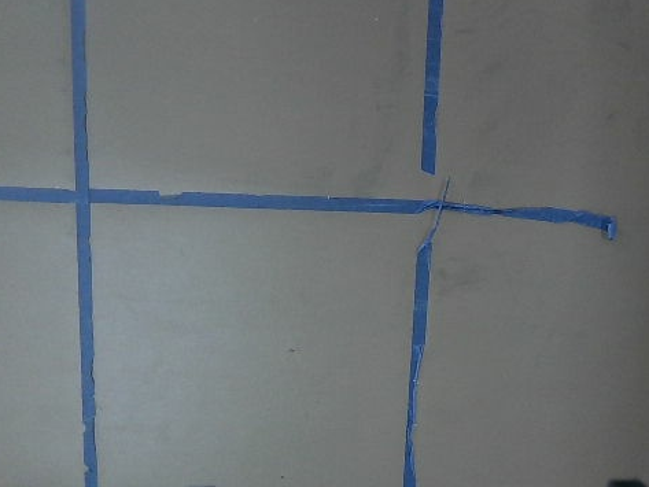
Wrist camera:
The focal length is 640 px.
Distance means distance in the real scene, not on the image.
Any idea how far the point at (213, 259) is from the point at (159, 404)?
Answer:
Around 4.7 inches
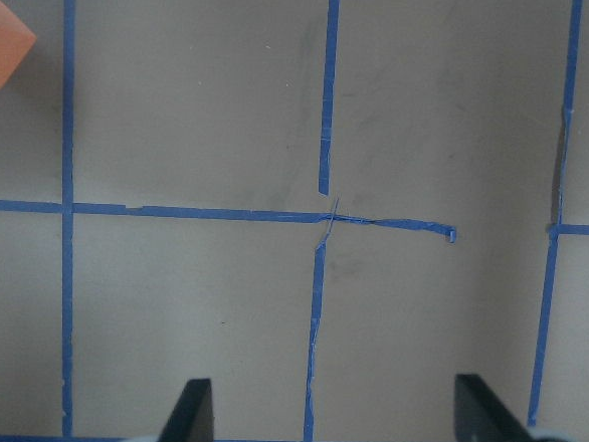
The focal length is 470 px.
Any idea how far the point at (85, 242) is from the point at (211, 299)?
Answer:
Around 5.3 inches
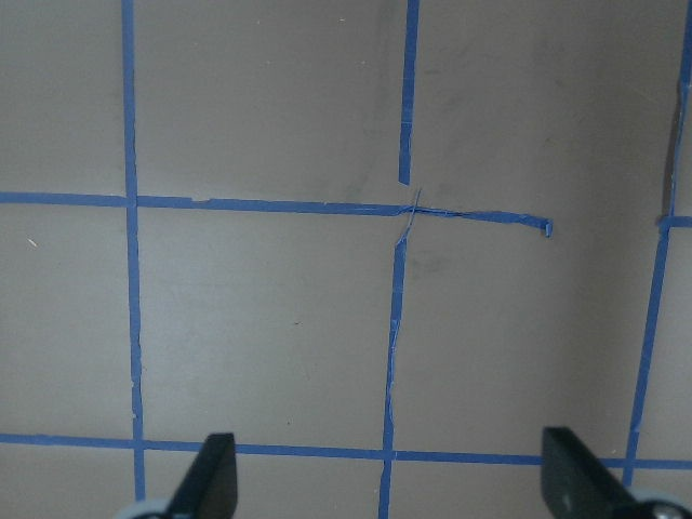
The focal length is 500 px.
Any idea how far the point at (418, 208) is from the point at (584, 64)?
Answer:
Around 7.3 inches
